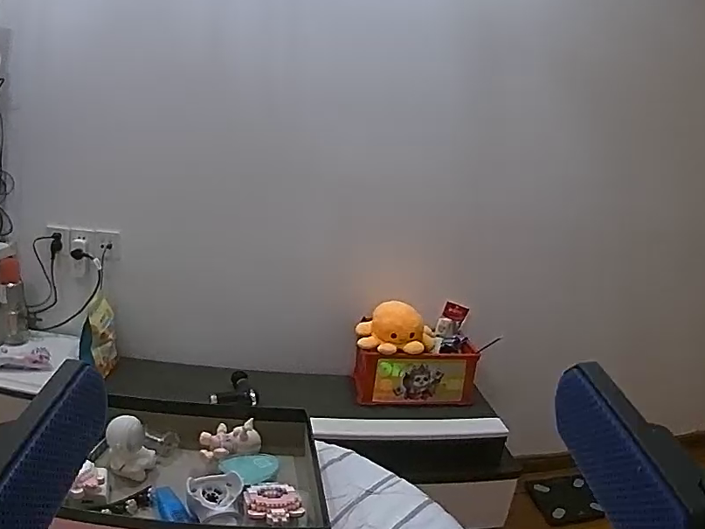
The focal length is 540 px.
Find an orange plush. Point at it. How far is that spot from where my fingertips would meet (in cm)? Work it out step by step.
Where the fingertips would meet: pixel (331, 362), depth: about 12.9 cm
Orange plush: pixel (393, 330), depth: about 139.7 cm
Ahead = object depth - fingertip depth = 139.7 - 12.9 = 126.8 cm
Right of the fingertips: about 17.5 cm
Down from the fingertips: about 27.2 cm
Straight-line distance = sqrt(ahead^2 + right^2 + down^2) = sqrt(126.8^2 + 17.5^2 + 27.2^2) = 130.9 cm
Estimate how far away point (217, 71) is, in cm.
148.3
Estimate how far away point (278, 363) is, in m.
1.59
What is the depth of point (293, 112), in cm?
151.2
